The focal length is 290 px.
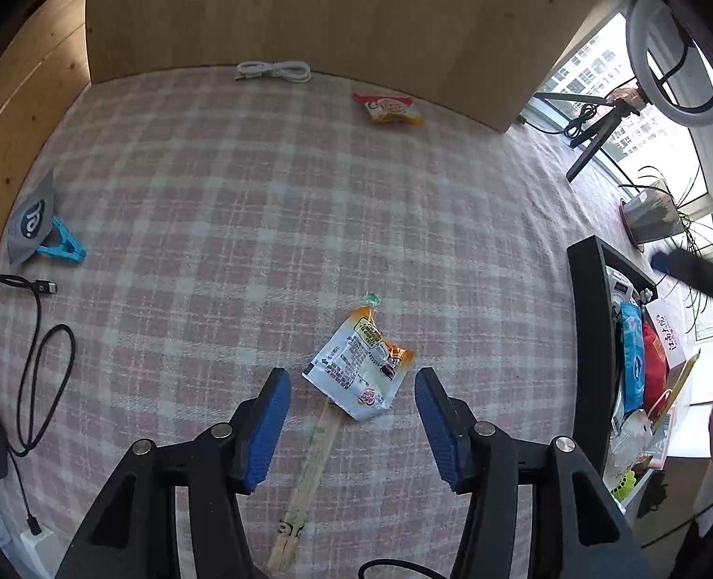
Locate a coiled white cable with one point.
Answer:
(273, 71)

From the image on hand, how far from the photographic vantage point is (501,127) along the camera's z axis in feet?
1.057

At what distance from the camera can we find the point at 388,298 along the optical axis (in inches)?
8.27

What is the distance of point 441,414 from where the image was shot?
7.8cm

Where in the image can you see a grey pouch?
[31,218]

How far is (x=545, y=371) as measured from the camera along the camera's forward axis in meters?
0.235

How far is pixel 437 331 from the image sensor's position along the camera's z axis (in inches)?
8.40

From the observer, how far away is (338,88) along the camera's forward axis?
0.880 feet

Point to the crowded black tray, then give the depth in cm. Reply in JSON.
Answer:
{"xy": [588, 327], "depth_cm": 24.6}

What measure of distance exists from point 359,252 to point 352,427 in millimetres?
126

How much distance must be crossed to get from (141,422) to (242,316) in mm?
107

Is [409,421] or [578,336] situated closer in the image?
[409,421]

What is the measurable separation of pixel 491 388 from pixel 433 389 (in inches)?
6.28

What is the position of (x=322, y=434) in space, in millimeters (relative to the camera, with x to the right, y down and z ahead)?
(-22, 94, 169)

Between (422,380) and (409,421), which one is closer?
(422,380)

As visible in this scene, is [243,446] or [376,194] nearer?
[243,446]

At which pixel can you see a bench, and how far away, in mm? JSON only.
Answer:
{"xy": [274, 207], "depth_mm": 207}

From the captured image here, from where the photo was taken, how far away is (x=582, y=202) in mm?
366

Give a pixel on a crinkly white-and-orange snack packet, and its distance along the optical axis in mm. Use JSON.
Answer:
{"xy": [360, 371], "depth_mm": 168}

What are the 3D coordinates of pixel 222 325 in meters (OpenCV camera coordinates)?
(-0.087, 0.023, 0.172)

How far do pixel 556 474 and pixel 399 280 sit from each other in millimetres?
180

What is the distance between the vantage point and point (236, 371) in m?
0.166
